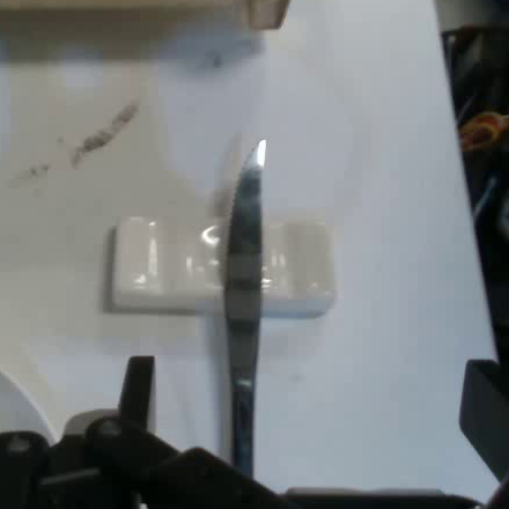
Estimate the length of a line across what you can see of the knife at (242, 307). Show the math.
True size ~ 1.6 cm
Edge pixels: (224, 307), (260, 308)
Size in pixels = sqrt((260 - 224)**2 + (308 - 307)**2) = 36 px
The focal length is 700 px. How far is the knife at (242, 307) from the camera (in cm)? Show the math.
Depth = focal length * true size / size in pixels = 700 * 1.6 / 36 = 31.1 cm
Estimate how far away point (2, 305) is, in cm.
33.0
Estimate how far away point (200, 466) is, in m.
0.111
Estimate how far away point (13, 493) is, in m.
0.108
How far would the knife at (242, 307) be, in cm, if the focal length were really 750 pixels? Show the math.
Depth = focal length * true size / size in pixels = 750 * 1.6 / 36 = 33.3 cm
